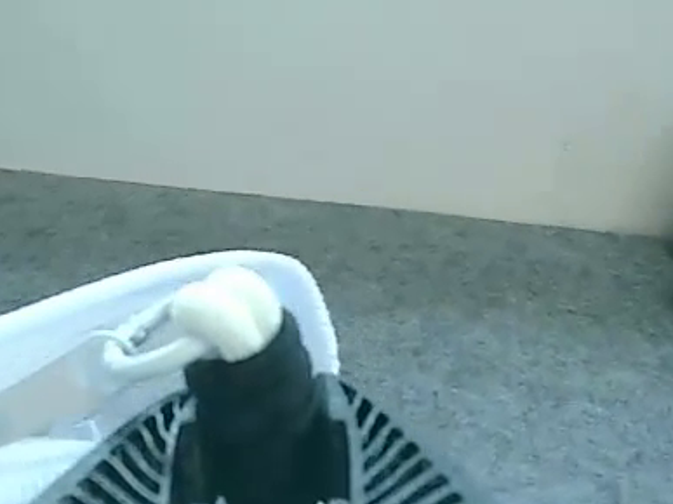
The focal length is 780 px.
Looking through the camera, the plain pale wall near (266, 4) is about 451 millimeters away.
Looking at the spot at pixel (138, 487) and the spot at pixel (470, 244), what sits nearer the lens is the spot at pixel (138, 487).
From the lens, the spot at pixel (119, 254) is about 441 millimeters away.
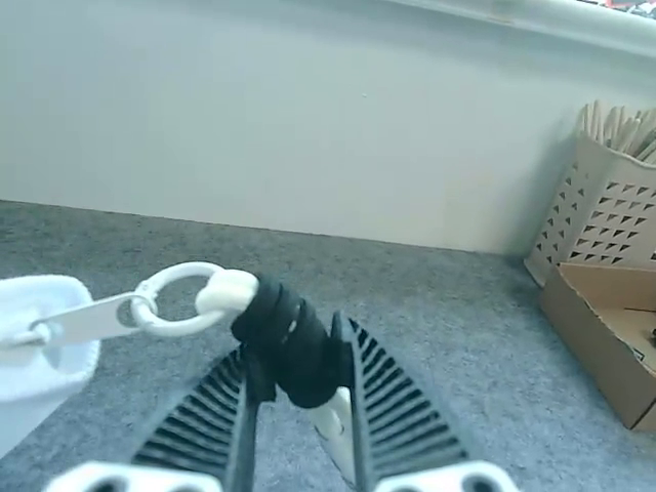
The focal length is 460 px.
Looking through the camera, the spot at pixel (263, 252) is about 472 millimeters away.
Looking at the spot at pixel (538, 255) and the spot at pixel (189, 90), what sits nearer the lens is the spot at pixel (189, 90).
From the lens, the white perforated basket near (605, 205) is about 460 millimeters away.
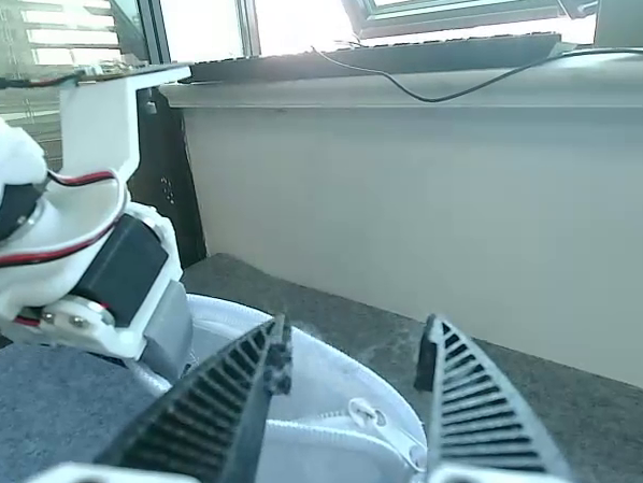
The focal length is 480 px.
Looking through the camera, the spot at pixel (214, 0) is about 614 millimeters away.
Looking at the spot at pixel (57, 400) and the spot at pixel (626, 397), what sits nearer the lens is the spot at pixel (626, 397).
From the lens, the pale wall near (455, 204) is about 448 millimeters away.
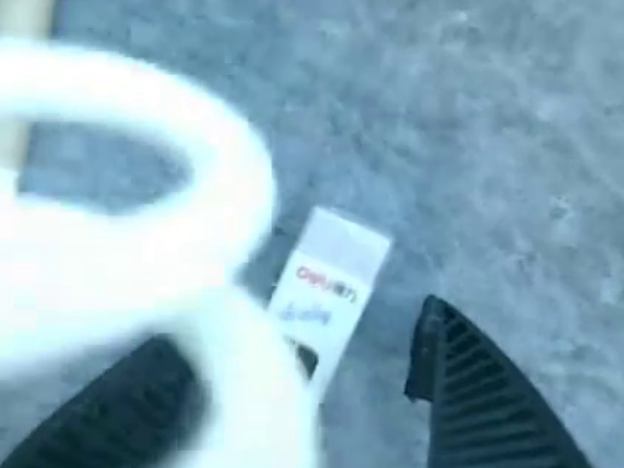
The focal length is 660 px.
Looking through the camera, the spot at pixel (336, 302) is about 119 millimeters away.
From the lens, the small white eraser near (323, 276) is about 119 millimeters away.
